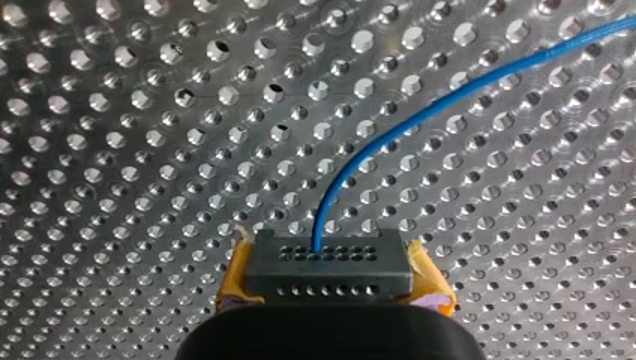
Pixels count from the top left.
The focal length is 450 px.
Which is at less depth: the spot at (180, 69) or the spot at (225, 213)?
=> The spot at (180, 69)
I want to know how far the spot at (416, 183) is from the camera.
=> 0.225m
Please compare the spot at (389, 29) and the spot at (215, 143) and say which is nearer to the camera.
=> The spot at (389, 29)
Is the spot at (105, 47) in excess of 0.089m from the lens? Reply YES or NO.
=> YES
What's the camera's distance to the spot at (123, 333)?
=> 0.319m
What's the as-the-crow-flies distance from the spot at (215, 143) to the spot at (416, 183)?
=> 0.101m
